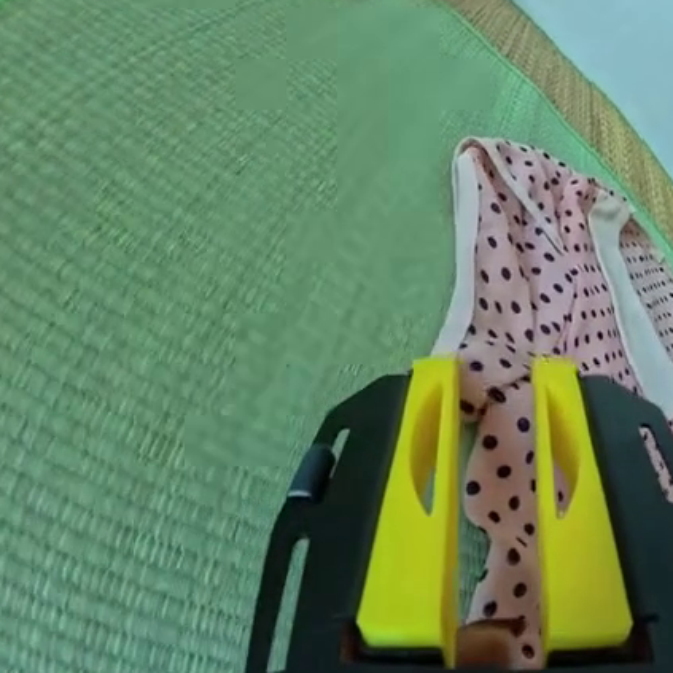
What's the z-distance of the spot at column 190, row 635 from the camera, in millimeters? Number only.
136

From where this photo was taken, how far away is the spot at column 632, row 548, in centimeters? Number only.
5.7

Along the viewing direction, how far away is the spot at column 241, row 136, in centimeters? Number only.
23.6

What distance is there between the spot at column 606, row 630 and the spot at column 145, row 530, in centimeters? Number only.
14.8

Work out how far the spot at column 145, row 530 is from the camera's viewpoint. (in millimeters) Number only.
147

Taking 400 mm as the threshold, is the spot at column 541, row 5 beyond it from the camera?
yes

